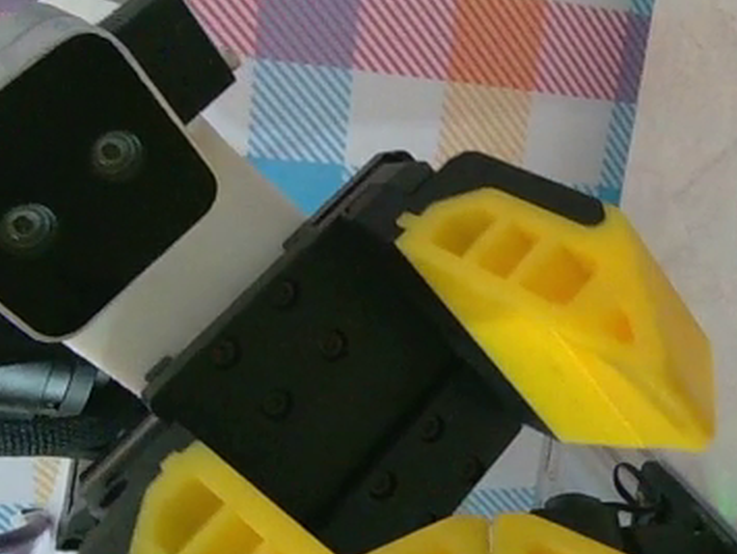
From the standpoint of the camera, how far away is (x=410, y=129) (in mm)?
769

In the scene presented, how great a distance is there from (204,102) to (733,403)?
0.508m

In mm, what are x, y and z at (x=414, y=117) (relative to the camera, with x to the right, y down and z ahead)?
(44, -151, 766)

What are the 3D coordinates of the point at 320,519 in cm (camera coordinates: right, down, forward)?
(-0.9, 5.0, 17.4)

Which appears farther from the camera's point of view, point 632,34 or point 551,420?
point 632,34

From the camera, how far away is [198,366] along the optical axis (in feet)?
0.522

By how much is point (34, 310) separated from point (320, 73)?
24.82 inches

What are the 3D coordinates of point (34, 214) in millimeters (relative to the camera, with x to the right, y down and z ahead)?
(-52, -10, 135)

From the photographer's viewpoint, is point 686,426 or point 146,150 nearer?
point 686,426

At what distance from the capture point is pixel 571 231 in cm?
13.3

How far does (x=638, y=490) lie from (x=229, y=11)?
21.09 inches

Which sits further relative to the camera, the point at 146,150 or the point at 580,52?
the point at 580,52

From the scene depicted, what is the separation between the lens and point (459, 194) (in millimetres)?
152

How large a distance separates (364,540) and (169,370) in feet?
0.178

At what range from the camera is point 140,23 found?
14.3 centimetres

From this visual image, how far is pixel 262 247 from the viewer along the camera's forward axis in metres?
0.180

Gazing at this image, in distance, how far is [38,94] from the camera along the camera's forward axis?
0.420 feet

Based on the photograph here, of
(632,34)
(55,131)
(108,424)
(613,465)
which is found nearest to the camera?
(55,131)

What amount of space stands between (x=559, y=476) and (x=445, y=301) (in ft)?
2.505

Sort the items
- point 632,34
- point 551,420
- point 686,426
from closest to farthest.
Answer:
point 686,426 < point 551,420 < point 632,34

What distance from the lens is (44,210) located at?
0.135m

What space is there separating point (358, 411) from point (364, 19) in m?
0.617

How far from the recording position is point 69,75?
5.10 inches
